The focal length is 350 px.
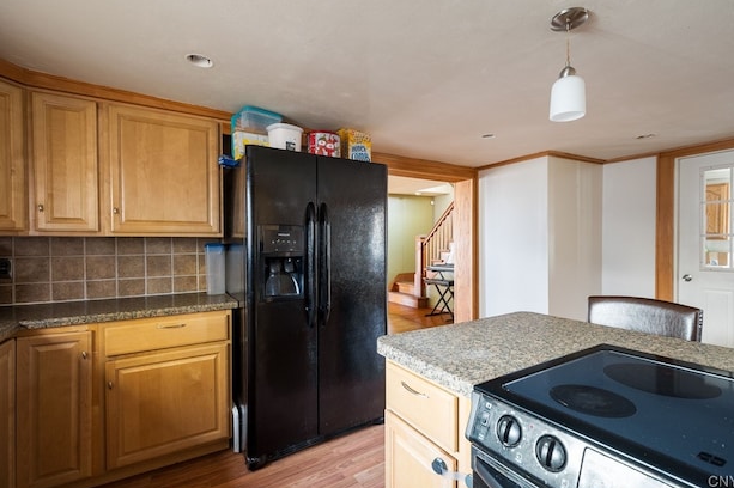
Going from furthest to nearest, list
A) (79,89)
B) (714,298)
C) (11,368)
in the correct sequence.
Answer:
(714,298), (79,89), (11,368)

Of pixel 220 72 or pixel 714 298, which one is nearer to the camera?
pixel 220 72

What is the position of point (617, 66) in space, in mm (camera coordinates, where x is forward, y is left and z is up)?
(1674, -1206, 857)

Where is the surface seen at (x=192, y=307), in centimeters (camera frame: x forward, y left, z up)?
(196, 96, -35)

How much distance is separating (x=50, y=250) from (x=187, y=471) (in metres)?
1.47

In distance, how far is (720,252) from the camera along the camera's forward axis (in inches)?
119

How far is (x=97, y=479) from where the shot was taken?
6.01ft

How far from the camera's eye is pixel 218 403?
206cm

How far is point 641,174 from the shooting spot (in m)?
3.50

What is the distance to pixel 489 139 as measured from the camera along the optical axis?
2.90 metres

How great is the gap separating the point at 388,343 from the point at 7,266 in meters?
2.17

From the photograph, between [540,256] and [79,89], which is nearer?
[79,89]

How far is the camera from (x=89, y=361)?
1751 millimetres

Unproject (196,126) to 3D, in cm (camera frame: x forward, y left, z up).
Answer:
(222, 106, 74)

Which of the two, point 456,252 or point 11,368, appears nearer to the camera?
point 11,368

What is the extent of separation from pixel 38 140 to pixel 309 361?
71.9 inches

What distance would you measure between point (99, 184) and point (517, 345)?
222cm

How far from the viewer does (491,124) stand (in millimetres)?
2540

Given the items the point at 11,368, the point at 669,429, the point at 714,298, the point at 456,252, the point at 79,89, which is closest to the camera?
the point at 669,429

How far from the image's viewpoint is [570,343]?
122 centimetres

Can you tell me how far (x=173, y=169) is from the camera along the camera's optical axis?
7.02 ft

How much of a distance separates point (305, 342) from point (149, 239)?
125cm

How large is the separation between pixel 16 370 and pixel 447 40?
2.36 m
